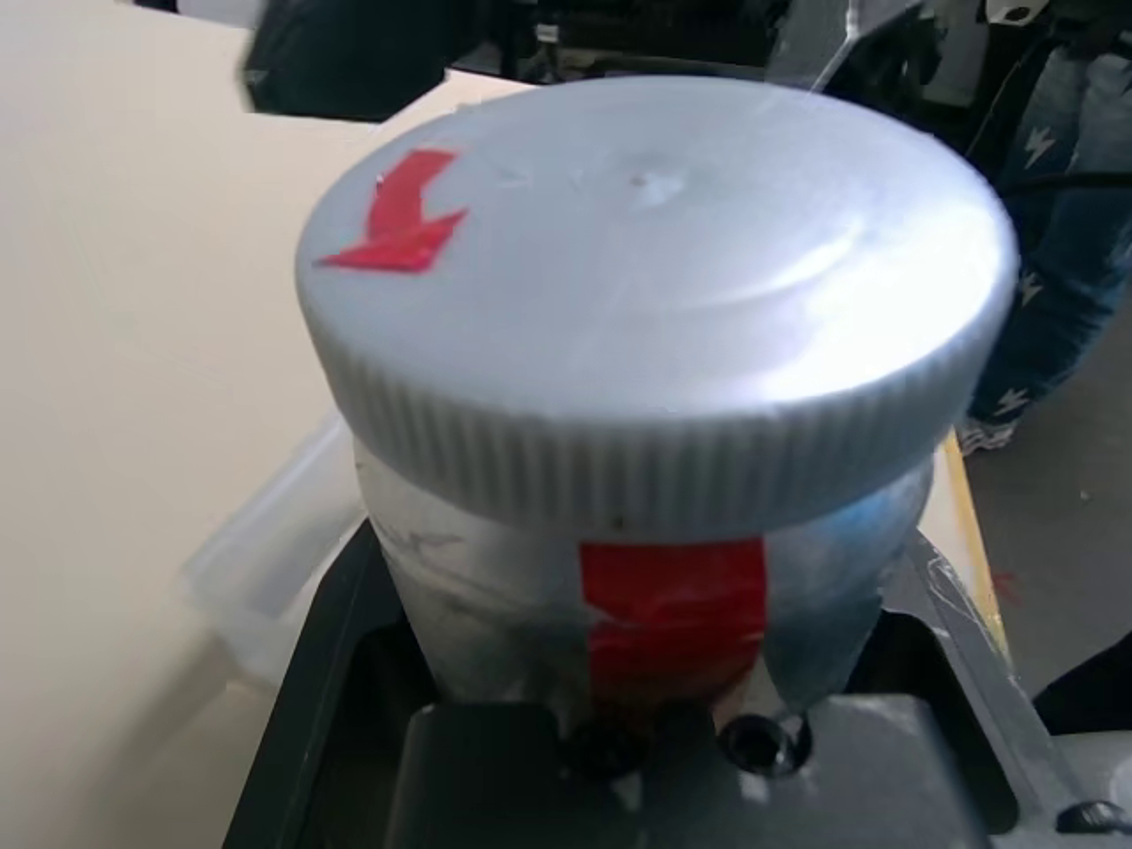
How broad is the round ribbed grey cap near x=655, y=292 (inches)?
2.2 inches
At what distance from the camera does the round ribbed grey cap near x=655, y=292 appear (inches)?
2.2 inches
